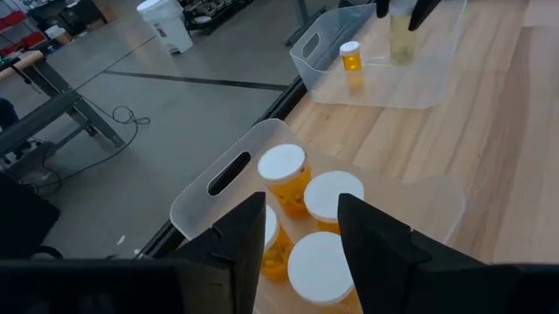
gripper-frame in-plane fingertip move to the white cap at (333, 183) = Right 31 millimeters, down 41 millimeters.
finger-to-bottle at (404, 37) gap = 217 millimeters.
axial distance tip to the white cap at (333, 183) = 112 millimeters.
